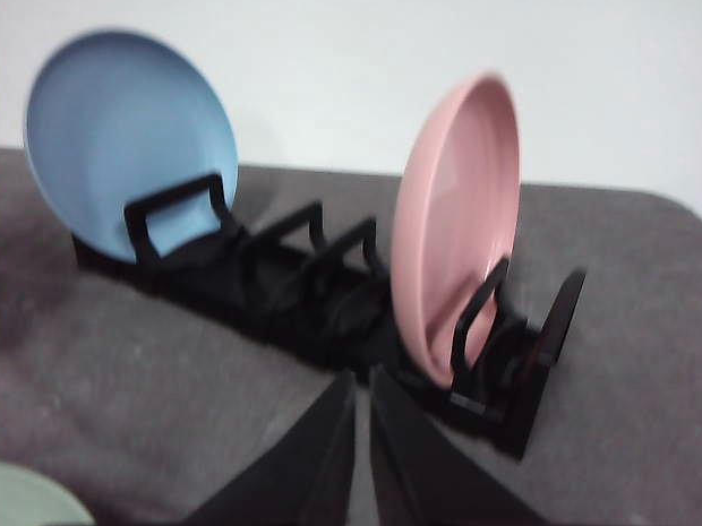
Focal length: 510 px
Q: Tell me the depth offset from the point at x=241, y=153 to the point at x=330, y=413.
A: -633 millimeters
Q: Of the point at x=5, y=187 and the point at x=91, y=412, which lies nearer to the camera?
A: the point at x=91, y=412
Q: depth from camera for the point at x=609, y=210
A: 657 millimeters
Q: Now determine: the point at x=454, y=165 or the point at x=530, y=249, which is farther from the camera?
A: the point at x=530, y=249
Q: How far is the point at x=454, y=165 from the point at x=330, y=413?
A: 274 millimeters
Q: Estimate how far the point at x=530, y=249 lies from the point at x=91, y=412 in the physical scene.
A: 435 millimeters
